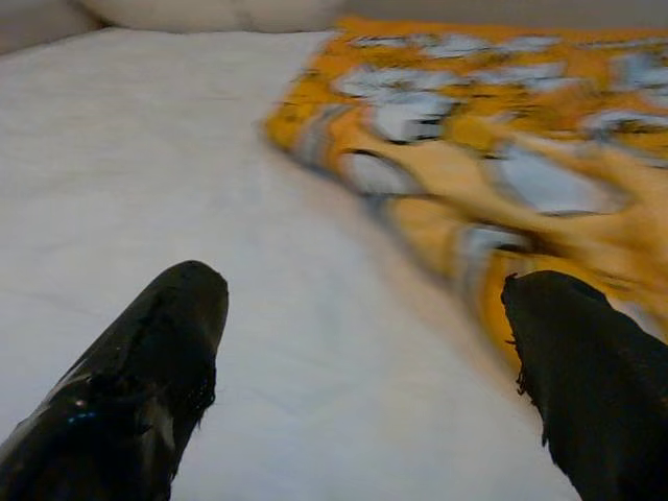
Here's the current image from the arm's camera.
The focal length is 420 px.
Tell me how far it is between the point at (x=502, y=112) and the point at (x=629, y=361). Use inches. -> ~23.6 in
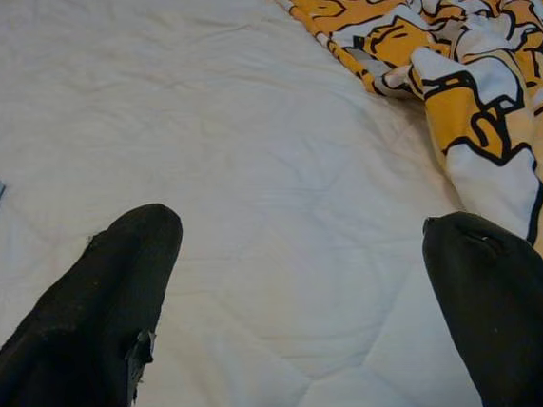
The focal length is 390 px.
Tell me how far it is between the point at (x=208, y=34) and the point at (x=261, y=161). Use inches. -> ~13.8 in
